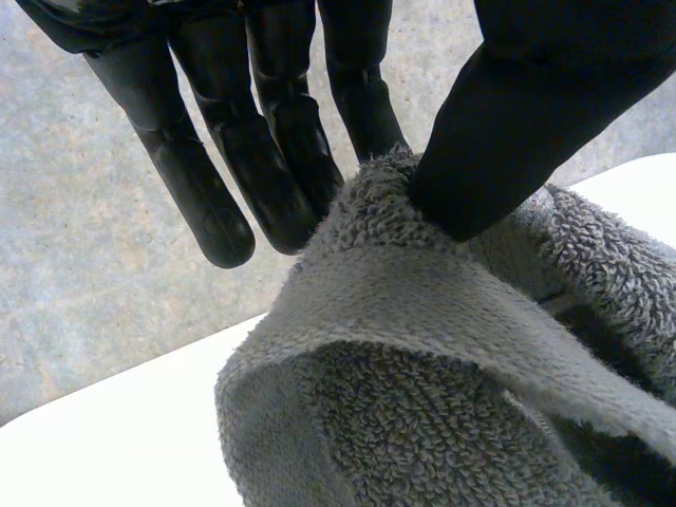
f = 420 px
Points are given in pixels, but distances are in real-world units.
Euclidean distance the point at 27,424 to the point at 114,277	8.3in
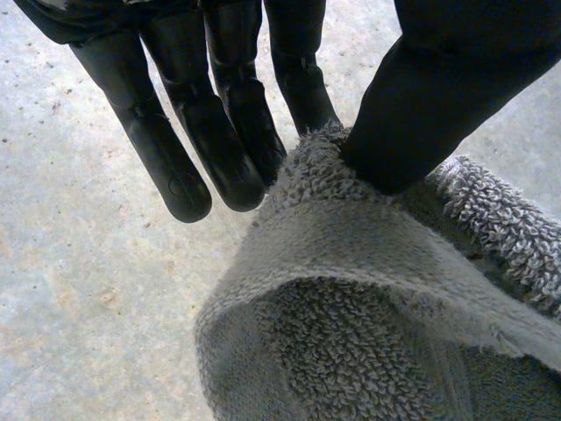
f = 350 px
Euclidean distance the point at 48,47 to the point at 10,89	4.4in
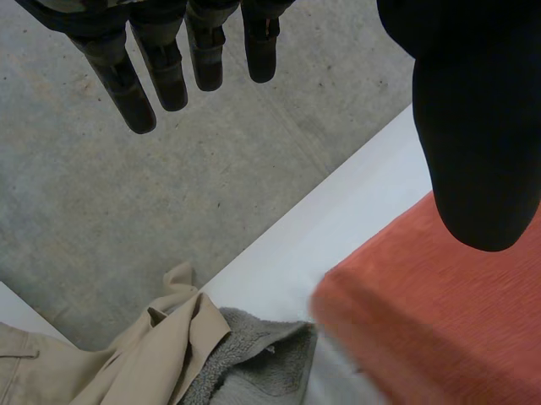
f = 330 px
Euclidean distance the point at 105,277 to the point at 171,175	8.7in
